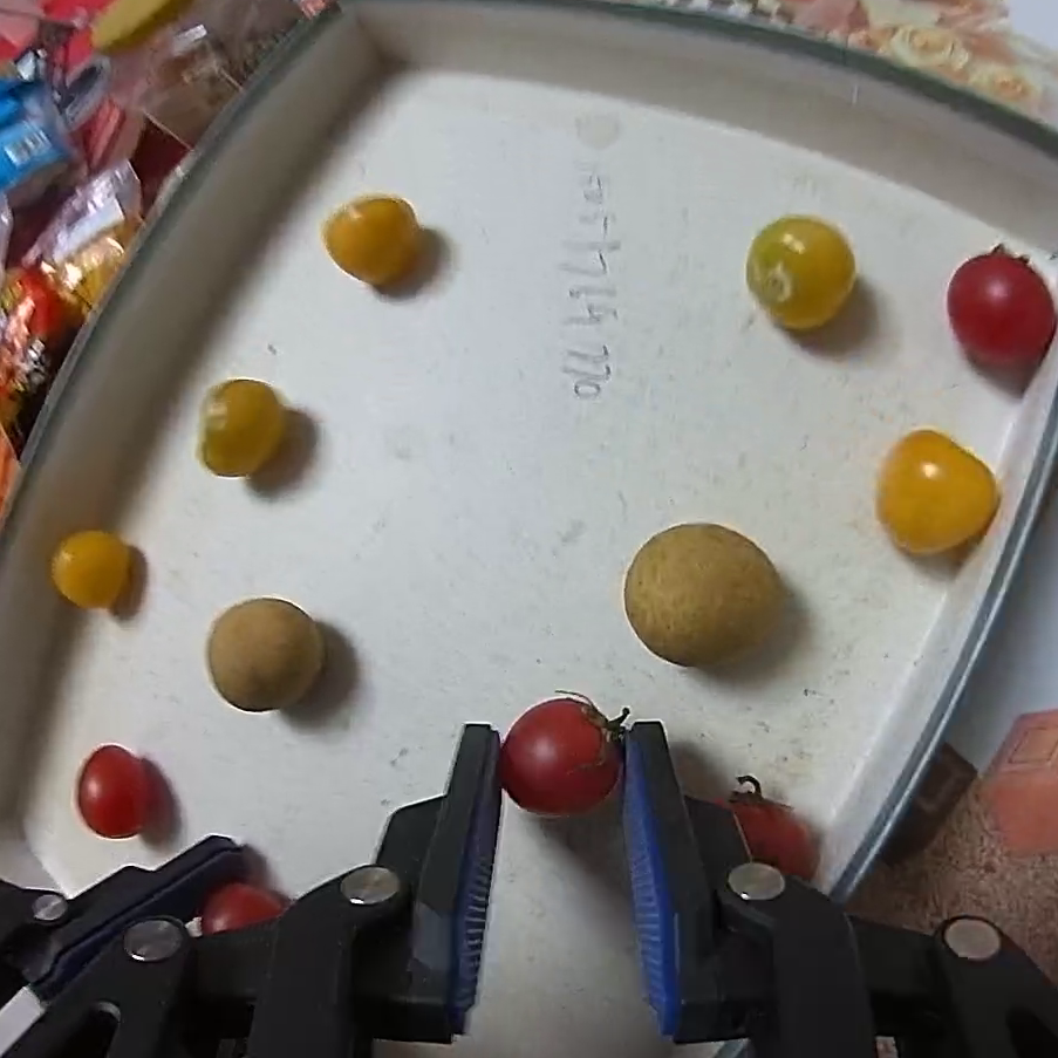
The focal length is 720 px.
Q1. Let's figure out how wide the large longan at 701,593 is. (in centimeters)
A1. 2.5 centimeters

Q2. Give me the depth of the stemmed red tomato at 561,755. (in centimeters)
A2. 11.2 centimeters

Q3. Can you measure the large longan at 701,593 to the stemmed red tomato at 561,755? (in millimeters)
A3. 34 millimeters

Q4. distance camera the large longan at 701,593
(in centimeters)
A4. 11.3 centimeters

